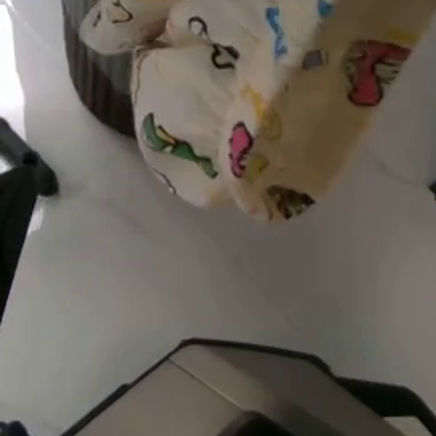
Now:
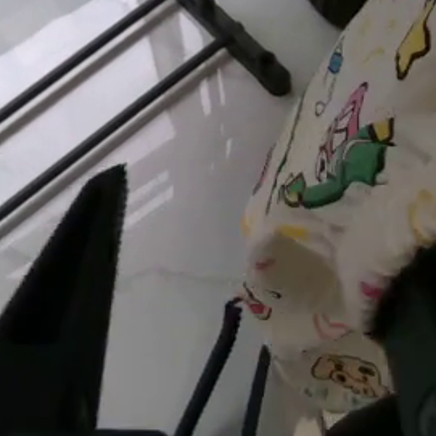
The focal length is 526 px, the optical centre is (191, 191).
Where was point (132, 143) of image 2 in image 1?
out of view
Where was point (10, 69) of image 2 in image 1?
out of view
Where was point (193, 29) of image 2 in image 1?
out of view
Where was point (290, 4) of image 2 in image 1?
[62, 101]
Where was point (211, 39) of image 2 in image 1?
out of view
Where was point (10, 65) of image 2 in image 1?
out of view
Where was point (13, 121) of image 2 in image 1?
out of view
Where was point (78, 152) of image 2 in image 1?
out of view
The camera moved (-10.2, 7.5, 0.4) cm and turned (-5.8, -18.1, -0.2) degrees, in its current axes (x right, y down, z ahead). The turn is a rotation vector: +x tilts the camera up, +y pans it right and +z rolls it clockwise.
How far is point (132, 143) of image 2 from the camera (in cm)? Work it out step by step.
Same point in image 1: out of view, so can't triangulate
Depth ~ 81.6 cm
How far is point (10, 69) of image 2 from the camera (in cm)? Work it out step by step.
Same point in image 1: out of view, so can't triangulate
Depth ~ 87.2 cm
